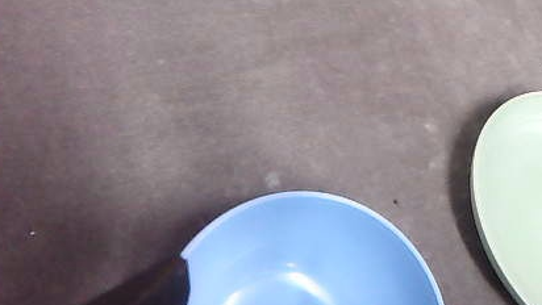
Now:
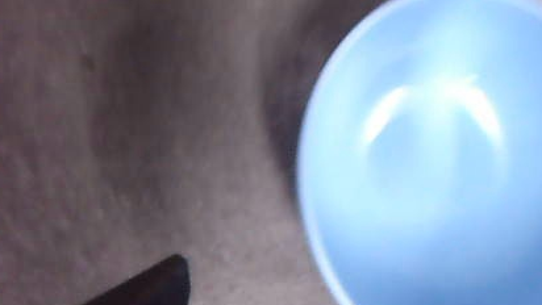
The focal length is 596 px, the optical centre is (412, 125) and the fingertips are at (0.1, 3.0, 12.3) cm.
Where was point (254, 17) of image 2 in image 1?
[117, 263]
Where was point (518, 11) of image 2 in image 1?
[331, 207]
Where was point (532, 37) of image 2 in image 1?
[345, 225]
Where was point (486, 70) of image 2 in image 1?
[313, 258]
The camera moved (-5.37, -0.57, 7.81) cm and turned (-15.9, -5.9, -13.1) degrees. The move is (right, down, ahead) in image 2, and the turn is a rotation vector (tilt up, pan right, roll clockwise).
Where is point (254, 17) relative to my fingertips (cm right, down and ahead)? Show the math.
Same point in image 1: (117, 263)
Lens distortion: small
Corrected for the turn = (117, 263) rotated by (15.9, 5.9, 13.1) degrees = (189, 35)
Disparity in x = 189 − 254 = -65 px
Pixels from centre = 189 − 412 = -223 px
Depth = (focal length × move right − pixels from centre × move ahead) ÷ disparity = (596 × (-5.37) − (-223) × 7.81) ÷ (-65) = (-3200.52 − (-1741.63)) ÷ (-65) = -1458.89 ÷ (-65) = 22.4 cm
Right of the camera = (x − centre x) × depth ÷ focal length = (254 − 412) × 22.4 ÷ 596 = -5.9 cm
Down from the camera = (y − centre y) × depth ÷ focal length = (17 − 125) × 22.4 ÷ 596 = -4.1 cm
From the fingertips = (right, down, depth) − fingertips = (-5.9, -4.1, 22.4) − (0.1, 3.0, 12.3) = (-6.0, -7.1, 10.1) cm
Would the fingertips close on that exact spot? no
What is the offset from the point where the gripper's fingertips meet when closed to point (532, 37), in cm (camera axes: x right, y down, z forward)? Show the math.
Same point in image 1: (345, 225)
Lens distortion: small
Corrected for the turn = (345, 225) rotated by (15.9, 5.9, 13.1) degrees = (405, 49)
Disparity in x = 405 − 532 = -127 px
Pixels from centre = 405 − 412 = -7 px
Depth = (focal length × move right − pixels from centre × move ahead) ÷ disparity = (596 × (-5.37) − (-7) × 7.81) ÷ (-127) = (-3200.52 − (-54.67)) ÷ (-127) = -3145.85 ÷ (-127) = 24.8 cm
Right of the camera = (x − centre x) × depth ÷ focal length = (532 − 412) × 24.8 ÷ 596 = 5.0 cm
Down from the camera = (y − centre y) × depth ÷ focal length = (37 − 125) × 24.8 ÷ 596 = -3.7 cm
From the fingertips = (right, down, depth) − fingertips = (5.0, -3.7, 24.8) − (0.1, 3.0, 12.3) = (4.9, -6.7, 12.5) cm
Would the fingertips close on that exact spot? no
